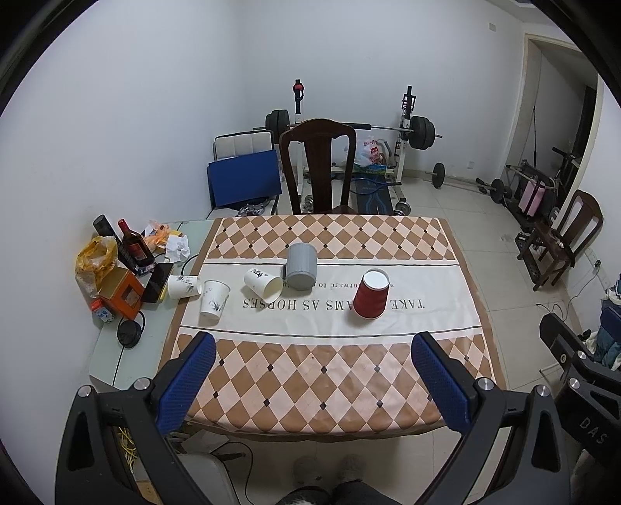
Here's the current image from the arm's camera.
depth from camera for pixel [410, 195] 7.2 ft from the camera.
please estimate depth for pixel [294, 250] 2.0 ft or so.
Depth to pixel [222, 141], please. Roughly 4.3 ft from the viewpoint.
